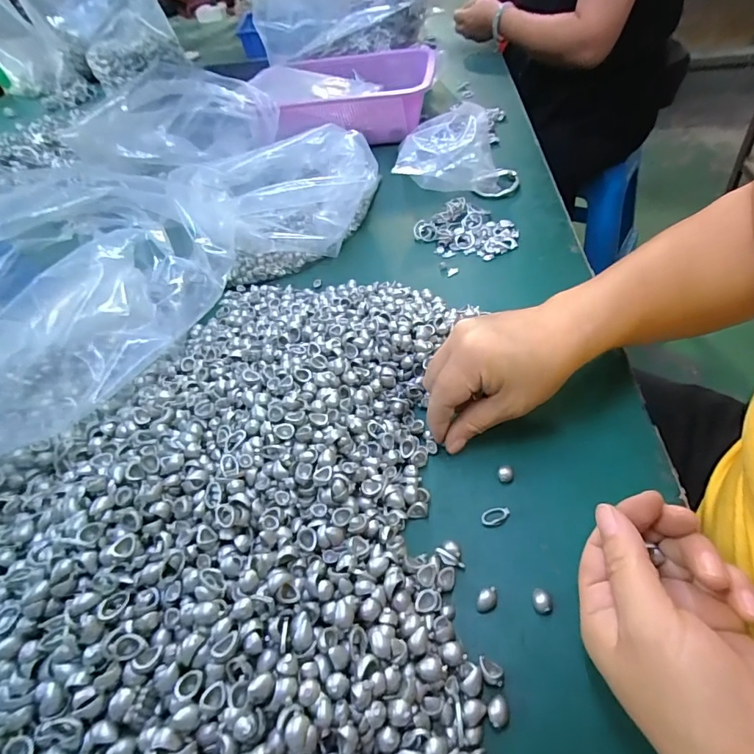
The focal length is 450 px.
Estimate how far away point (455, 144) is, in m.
0.53
